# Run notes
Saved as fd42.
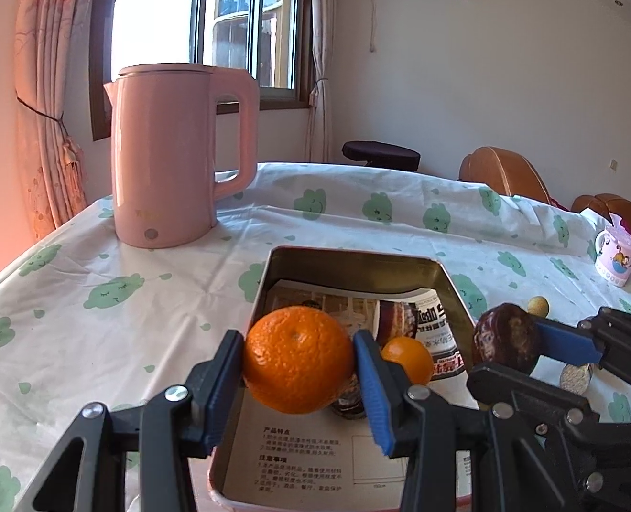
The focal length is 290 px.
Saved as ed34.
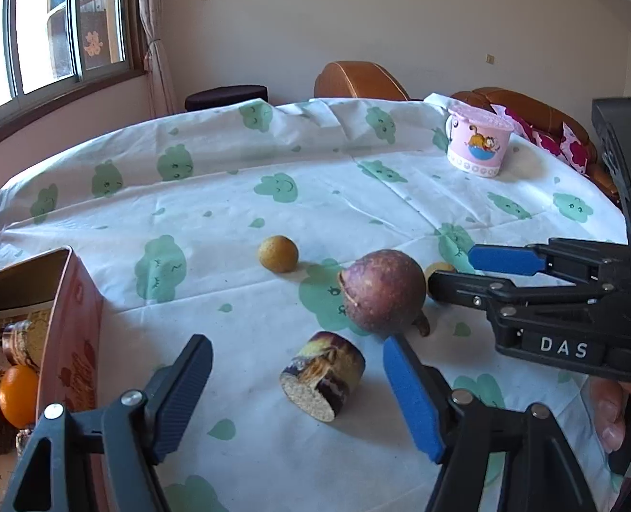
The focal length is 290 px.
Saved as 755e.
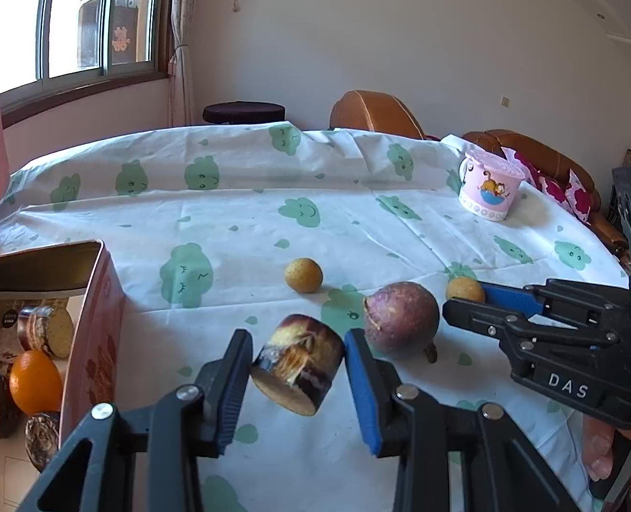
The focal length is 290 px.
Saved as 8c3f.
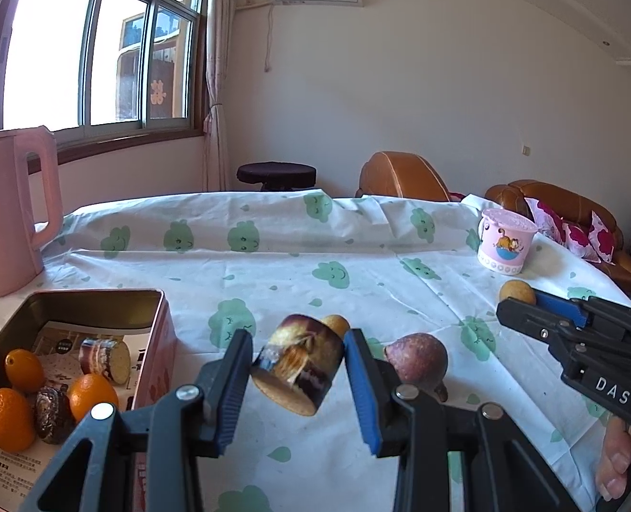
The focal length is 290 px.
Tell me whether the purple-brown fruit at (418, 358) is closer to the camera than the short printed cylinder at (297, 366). No.
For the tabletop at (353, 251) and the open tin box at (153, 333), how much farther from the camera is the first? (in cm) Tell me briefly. Something like 25.3 centimetres.
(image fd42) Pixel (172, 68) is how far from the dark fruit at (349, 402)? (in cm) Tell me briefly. Estimated: 33.4 centimetres.
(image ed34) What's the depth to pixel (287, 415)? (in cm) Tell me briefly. Maybe 12.6 centimetres.
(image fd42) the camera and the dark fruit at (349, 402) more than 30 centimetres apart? No.
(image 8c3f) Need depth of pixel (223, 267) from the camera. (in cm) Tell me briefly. Roughly 34.2 centimetres.
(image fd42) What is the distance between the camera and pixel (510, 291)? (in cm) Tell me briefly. The depth is 28.8 centimetres.
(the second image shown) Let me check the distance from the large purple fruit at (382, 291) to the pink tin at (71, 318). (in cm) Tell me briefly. That's roughly 17.2 centimetres.
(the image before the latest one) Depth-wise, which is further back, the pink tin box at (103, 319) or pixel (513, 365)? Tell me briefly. That would be the pink tin box at (103, 319).
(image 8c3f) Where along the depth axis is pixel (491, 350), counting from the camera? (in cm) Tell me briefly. Roughly 23.6 centimetres.
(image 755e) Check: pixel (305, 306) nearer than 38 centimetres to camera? Yes.
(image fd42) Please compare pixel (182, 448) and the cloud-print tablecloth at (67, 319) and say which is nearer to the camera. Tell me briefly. Going with pixel (182, 448).
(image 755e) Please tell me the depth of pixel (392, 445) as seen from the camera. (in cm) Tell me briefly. Depth: 6.3 centimetres.
